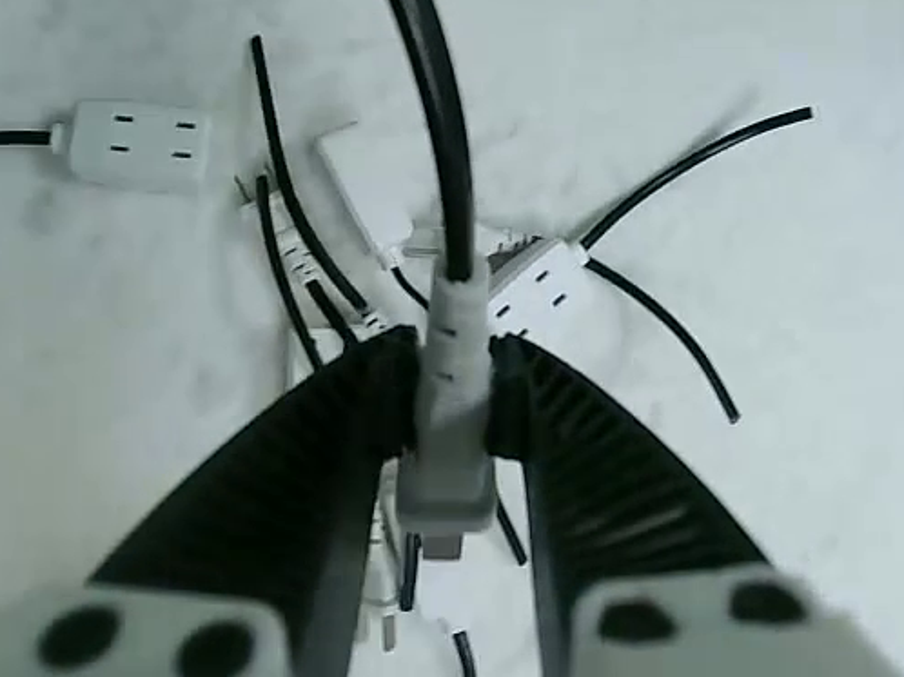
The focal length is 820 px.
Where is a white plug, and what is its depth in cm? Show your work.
Pixel: (135, 146)
Edges: (124, 188), (135, 101)
Size in pixels = √((135 − 124)² + (188 − 101)²) = 88 px
Actual size ≈ 3.4 cm
Distance = focal length × actual size / size in pixels = 820 × 3.4 / 88 = 31.7 cm
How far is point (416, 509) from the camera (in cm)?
13.0
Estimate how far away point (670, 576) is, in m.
0.082
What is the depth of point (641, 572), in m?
0.083
